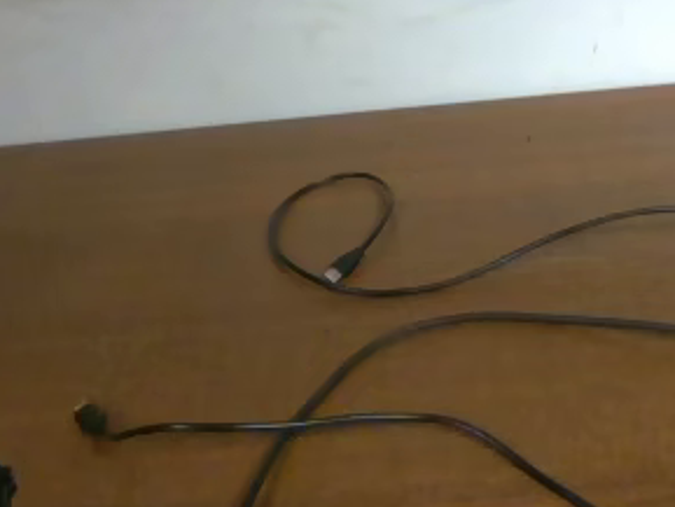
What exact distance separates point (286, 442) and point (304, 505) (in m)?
0.035

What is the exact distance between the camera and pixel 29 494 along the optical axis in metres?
0.330

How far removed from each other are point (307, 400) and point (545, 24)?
37.4cm

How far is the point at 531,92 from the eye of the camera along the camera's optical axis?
605mm

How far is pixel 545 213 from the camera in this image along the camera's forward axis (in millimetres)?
454

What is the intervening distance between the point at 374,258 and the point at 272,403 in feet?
0.393

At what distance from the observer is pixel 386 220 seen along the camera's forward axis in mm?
472

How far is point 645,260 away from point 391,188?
174 mm

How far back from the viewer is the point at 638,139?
51.5 centimetres

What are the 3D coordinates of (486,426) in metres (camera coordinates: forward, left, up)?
(0.322, -0.064, -0.073)

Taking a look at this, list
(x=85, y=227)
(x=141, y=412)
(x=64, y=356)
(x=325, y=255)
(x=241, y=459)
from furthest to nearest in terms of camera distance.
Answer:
(x=85, y=227), (x=325, y=255), (x=64, y=356), (x=141, y=412), (x=241, y=459)

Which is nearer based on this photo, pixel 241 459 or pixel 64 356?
pixel 241 459

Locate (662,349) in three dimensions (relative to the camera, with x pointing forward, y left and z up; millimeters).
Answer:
(345, -151, -44)

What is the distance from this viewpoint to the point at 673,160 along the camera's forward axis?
48.7cm

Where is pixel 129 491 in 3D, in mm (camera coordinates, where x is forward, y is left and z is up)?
(323, 85, -99)

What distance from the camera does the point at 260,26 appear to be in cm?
59.5

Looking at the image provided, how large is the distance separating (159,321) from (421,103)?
30.4 cm

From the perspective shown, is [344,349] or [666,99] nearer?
[344,349]

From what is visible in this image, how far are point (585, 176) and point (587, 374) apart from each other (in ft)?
0.617

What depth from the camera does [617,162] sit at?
0.494 meters

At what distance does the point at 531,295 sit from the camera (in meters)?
0.391

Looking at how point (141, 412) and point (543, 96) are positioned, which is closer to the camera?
point (141, 412)

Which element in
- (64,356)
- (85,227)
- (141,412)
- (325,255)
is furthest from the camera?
(85,227)
